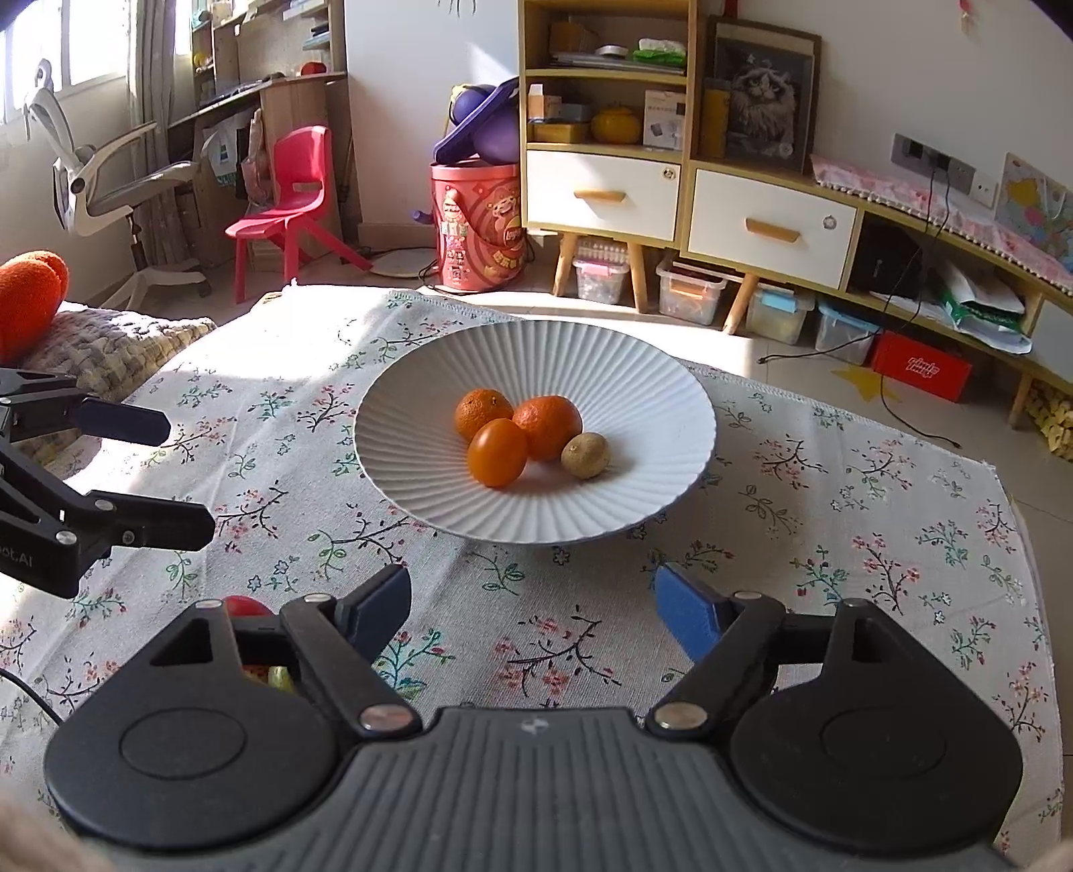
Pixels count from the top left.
**In screen terms, is the cabinet at pixel (671, 182) up or down from the kiwi?**
Up.

**At a 5 centimeters opening, is the kiwi narrow enough for the gripper fingers?**
Yes.

**As seen in the frame, should the cabinet at pixel (671, 182) be carried up or down to reach the plate at pixel (537, 349)?**
Down.

**Thinking about the cabinet at pixel (671, 182), would the plate at pixel (537, 349) need to go farther away from the camera or closer to the camera to end up in the same spot?**
Farther.

